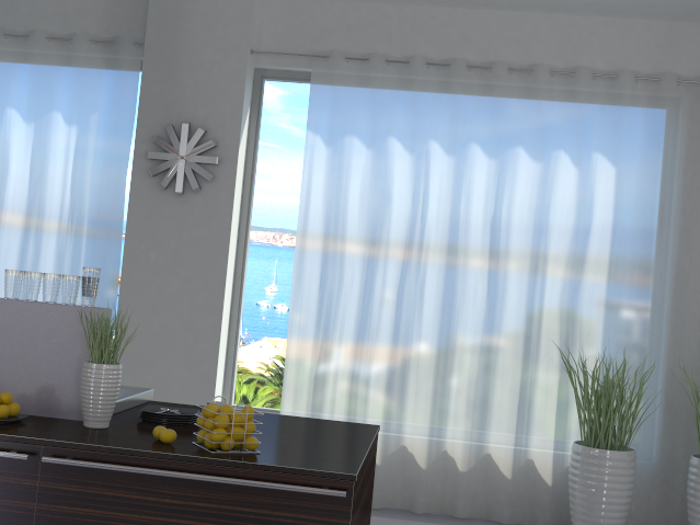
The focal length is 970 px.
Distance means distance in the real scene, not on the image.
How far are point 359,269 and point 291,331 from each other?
2.13 ft

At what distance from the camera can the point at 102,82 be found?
22.9ft

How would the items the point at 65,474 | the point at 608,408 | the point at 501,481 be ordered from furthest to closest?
the point at 501,481 → the point at 608,408 → the point at 65,474

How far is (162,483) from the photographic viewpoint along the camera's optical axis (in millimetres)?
3311

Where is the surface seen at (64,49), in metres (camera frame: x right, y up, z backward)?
(-2.07, 1.54, -7.00)

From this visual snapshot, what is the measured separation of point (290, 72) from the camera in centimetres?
698

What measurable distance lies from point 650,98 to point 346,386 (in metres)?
2.84

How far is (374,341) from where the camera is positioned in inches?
264

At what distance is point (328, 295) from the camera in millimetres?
6724

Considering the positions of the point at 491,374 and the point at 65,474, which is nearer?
the point at 65,474

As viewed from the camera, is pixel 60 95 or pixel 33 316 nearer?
pixel 33 316

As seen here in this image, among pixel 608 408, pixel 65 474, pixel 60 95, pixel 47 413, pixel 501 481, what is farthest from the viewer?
pixel 60 95

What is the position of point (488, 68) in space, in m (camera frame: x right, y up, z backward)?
(0.95, 1.33, -6.68)

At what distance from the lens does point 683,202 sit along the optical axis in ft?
21.5

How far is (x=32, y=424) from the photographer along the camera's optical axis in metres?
3.63

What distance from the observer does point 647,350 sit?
6473 millimetres

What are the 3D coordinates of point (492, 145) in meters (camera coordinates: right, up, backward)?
(0.97, 0.80, -6.62)

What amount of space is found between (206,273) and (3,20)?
2.45m

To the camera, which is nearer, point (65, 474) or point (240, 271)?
point (65, 474)

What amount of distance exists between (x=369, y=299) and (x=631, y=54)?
246cm

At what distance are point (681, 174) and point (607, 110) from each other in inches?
26.1

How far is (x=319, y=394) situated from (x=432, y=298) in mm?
1018

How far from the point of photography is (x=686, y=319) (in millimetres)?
6468
